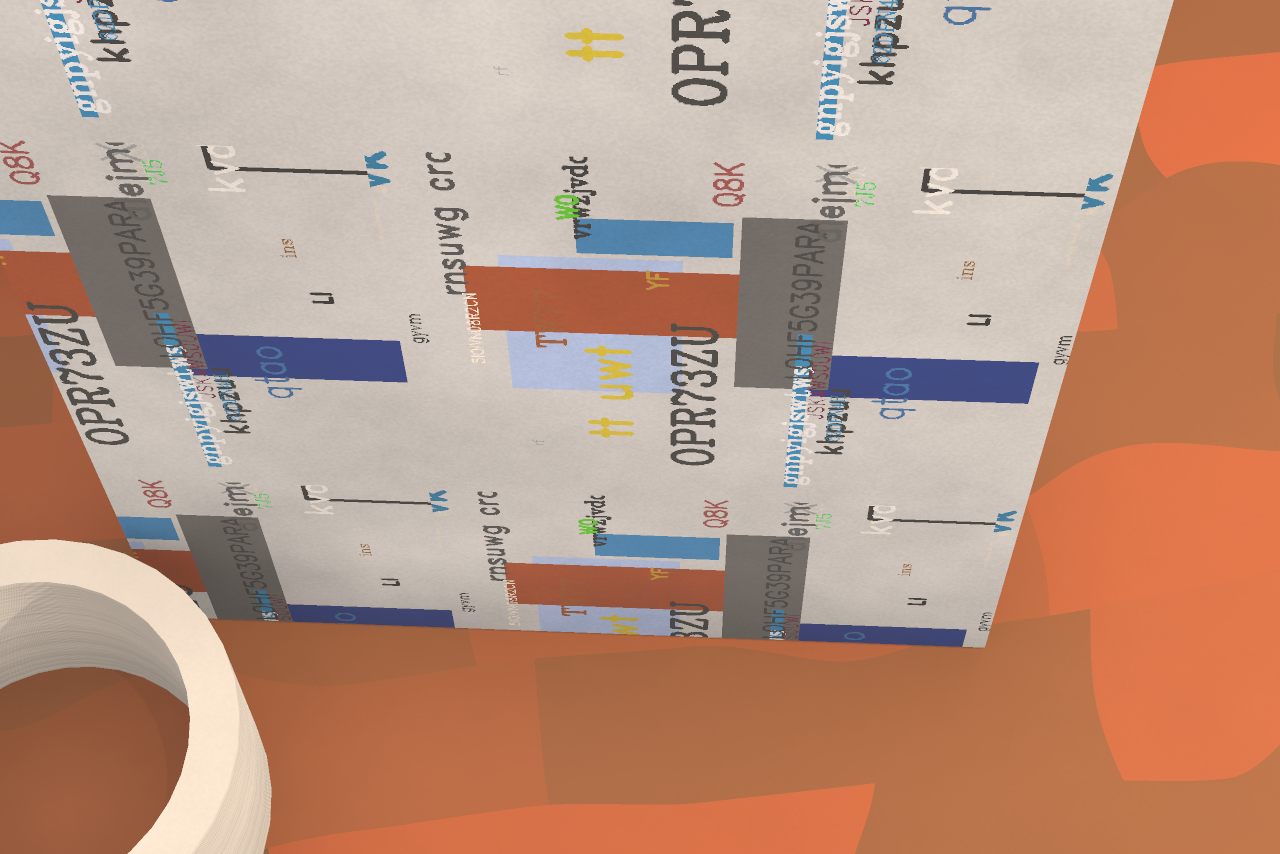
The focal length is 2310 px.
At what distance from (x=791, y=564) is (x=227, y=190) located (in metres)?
0.178

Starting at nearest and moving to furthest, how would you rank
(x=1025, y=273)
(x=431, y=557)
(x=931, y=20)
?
(x=931, y=20) < (x=1025, y=273) < (x=431, y=557)

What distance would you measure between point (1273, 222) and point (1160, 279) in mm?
37

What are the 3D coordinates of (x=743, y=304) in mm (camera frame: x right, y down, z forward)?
(20, -23, 435)

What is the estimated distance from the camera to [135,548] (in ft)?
1.769

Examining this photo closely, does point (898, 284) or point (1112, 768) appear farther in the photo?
point (1112, 768)

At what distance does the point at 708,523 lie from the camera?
0.515 meters

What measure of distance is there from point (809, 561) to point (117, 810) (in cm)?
17.5

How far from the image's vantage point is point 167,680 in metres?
0.554

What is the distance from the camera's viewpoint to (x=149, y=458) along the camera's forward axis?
1.641 feet

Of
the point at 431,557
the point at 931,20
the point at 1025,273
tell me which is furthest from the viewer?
the point at 431,557

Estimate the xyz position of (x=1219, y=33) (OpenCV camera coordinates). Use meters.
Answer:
(0.165, -0.112, 0.660)

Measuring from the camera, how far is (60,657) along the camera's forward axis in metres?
0.561

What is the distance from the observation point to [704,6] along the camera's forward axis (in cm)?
36.1

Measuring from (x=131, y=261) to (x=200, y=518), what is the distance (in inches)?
4.16

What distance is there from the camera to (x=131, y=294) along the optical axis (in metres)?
0.442

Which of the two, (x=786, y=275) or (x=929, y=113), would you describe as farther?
(x=786, y=275)

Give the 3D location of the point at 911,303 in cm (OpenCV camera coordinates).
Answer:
(5.1, -2.3, 43.2)

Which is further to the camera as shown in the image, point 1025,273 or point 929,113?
point 1025,273

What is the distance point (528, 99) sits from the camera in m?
0.384

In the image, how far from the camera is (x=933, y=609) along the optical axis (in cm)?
54.8

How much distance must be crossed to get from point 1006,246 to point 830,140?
0.147 feet

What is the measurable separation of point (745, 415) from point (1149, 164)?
0.708ft
